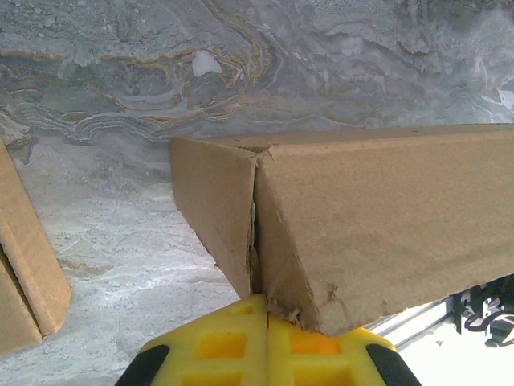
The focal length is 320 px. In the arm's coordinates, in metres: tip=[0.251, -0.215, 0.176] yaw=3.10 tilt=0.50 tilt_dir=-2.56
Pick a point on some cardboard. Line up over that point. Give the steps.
Cardboard: at (366, 224)
Spot straight below the gripper: (239, 281)
Gap right in the image ≈ 0.022 m
Gap up in the image ≈ 0.028 m
Image right, in the arm's axes = (cos(yaw), sin(yaw)) = (cos(3.10), sin(3.10)) = (-0.999, 0.042)
Image up, in the arm's axes = (-sin(yaw), cos(yaw)) = (-0.042, -0.999)
Move = gap right × image right + gap up × image up = 0.022 × (-0.999, 0.042) + 0.028 × (-0.042, -0.999) = (-0.023, -0.027) m
Target = tip + move = (0.251, -0.215) + (-0.023, -0.027) = (0.228, -0.242) m
Length of the move = √((-0.023)² + (-0.027)²) = 0.035 m
Already lined up (within 0.02 m)? 0.035 ≥ 0.02, so no
